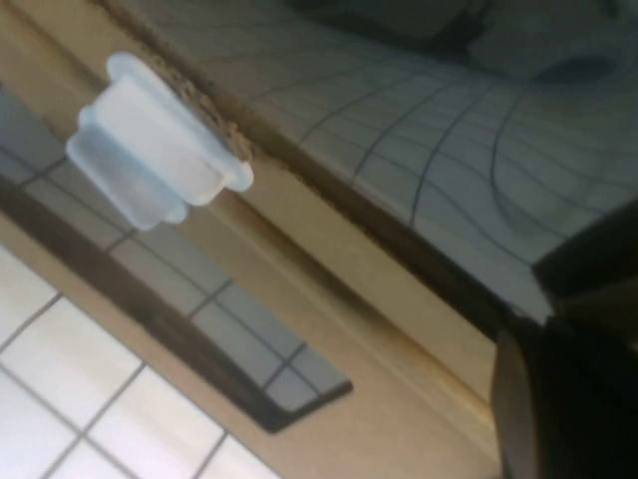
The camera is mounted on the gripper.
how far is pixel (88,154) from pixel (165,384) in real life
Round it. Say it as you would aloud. fourteen centimetres
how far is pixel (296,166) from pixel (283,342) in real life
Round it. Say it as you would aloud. eight centimetres
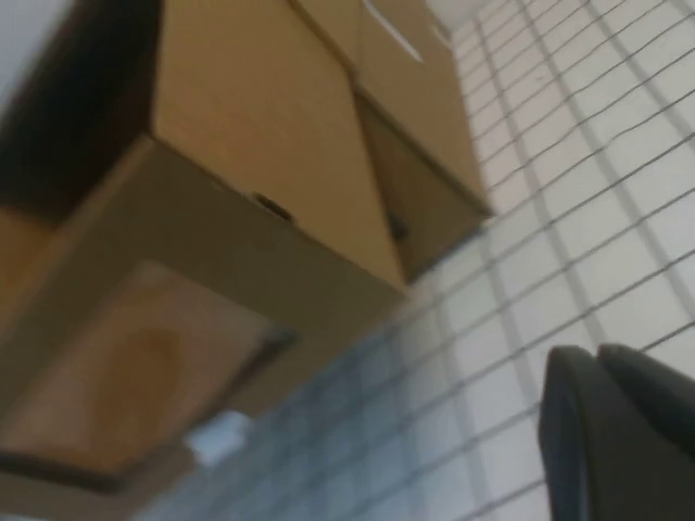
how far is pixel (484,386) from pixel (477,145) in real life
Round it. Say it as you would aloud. twenty-three centimetres
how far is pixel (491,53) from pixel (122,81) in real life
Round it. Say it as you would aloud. thirty-six centimetres
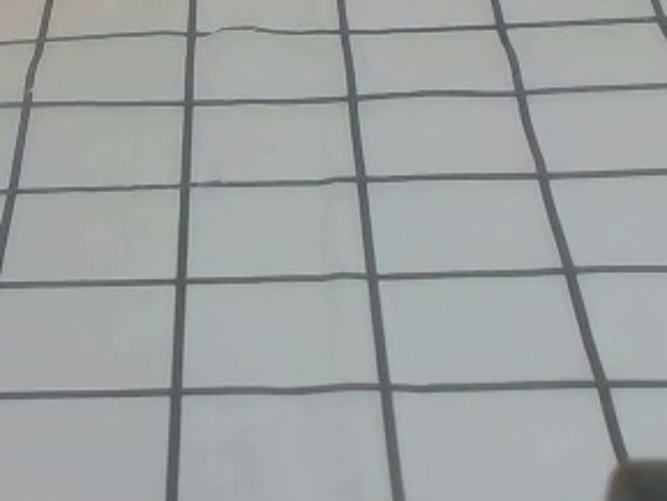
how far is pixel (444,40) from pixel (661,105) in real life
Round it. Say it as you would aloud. seven centimetres
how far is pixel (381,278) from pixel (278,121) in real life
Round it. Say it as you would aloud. seven centimetres
